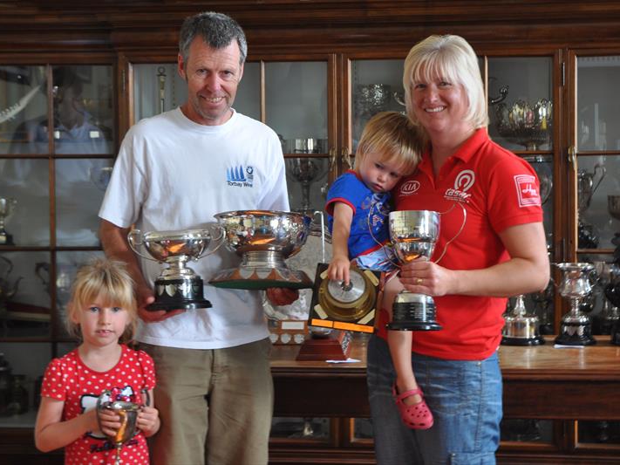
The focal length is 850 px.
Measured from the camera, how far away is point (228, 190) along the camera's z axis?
1.94 metres

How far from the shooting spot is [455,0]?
322cm

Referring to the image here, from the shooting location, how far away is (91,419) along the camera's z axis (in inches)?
72.6

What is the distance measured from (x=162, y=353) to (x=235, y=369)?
0.56ft

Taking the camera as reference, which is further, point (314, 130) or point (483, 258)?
point (314, 130)

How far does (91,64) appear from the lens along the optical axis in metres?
3.51

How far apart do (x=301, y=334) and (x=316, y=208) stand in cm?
75

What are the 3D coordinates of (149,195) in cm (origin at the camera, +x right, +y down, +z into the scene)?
(-37, -8, 194)

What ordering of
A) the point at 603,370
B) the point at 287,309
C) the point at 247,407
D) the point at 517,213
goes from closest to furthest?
the point at 517,213
the point at 247,407
the point at 603,370
the point at 287,309

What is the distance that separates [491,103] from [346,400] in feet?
5.06

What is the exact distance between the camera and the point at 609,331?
133 inches

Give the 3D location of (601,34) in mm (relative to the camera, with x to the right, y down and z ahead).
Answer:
(1123, -763, 3272)

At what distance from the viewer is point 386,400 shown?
68.2 inches

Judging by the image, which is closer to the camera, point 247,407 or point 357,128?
point 247,407

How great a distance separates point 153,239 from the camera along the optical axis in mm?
1840

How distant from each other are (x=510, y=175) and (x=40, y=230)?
2.53 m

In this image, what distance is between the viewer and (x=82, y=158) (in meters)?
3.53

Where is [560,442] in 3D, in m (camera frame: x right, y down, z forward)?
(0.99, 0.83, 3.36)

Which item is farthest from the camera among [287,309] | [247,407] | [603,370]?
[287,309]

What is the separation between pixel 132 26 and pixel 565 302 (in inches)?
79.7

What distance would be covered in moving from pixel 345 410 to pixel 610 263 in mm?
1470

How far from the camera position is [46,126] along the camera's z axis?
356cm
